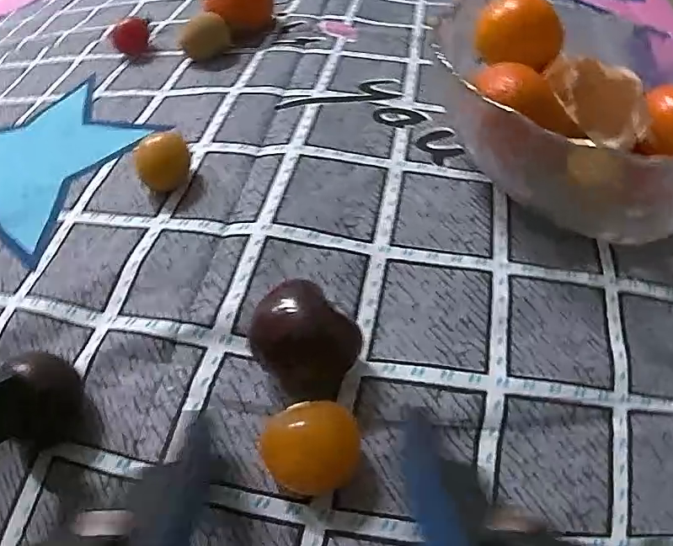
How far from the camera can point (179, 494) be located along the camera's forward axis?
3.36 inches

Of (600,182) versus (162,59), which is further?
(162,59)

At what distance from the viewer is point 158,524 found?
7.6 centimetres

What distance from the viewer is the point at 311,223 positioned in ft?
0.571

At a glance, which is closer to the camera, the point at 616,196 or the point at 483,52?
the point at 616,196

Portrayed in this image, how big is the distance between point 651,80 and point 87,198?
0.238 metres

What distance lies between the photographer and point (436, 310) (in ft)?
0.501

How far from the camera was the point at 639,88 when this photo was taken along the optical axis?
13.5 centimetres

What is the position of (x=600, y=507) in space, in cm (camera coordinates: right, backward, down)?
(7.0, -11.3, 6.0)

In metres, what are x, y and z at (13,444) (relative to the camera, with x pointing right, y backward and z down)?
(-0.094, -0.124, 0.050)

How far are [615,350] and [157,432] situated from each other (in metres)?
0.136

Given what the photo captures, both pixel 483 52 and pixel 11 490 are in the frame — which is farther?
pixel 483 52

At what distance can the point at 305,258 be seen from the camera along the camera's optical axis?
16.5cm

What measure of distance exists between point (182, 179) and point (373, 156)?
0.073 meters

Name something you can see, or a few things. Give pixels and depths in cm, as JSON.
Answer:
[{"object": "small orange fruit", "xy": [310, 446], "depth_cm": 10.9}]

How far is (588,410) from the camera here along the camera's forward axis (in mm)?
130

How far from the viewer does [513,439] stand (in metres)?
0.126

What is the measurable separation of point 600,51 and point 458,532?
7.71 inches
